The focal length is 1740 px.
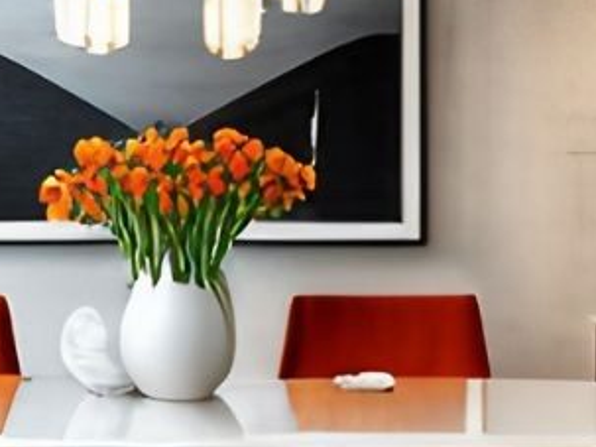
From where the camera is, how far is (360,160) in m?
5.14

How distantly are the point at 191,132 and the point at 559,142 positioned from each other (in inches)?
43.2

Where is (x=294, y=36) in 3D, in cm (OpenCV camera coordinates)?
(-1, -55, 509)

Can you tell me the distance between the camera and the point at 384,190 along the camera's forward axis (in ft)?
16.9

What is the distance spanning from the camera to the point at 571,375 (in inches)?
205

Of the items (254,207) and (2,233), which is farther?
(2,233)

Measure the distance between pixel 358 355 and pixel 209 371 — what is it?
3.63 feet

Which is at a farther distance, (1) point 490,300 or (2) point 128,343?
(1) point 490,300

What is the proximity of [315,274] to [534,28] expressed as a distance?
0.98 meters

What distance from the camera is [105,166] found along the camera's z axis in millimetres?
3229

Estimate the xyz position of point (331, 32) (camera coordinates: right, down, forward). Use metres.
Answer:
(0.10, -0.56, 5.12)

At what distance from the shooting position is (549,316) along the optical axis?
206 inches

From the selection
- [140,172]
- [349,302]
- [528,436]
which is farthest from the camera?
[349,302]

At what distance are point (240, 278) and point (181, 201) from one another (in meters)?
1.92

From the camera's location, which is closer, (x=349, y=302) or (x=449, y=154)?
(x=349, y=302)

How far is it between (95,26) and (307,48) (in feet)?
5.87

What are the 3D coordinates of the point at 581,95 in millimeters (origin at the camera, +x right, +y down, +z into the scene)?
(837, -380, 5248)

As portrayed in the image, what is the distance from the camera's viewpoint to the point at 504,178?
5.23 metres

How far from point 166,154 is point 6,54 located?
76.8 inches

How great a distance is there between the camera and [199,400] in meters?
3.30

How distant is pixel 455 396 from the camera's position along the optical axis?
3.37 m

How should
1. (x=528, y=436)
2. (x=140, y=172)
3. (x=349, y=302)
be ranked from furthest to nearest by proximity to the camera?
(x=349, y=302), (x=140, y=172), (x=528, y=436)

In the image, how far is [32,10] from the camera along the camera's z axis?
5.04m
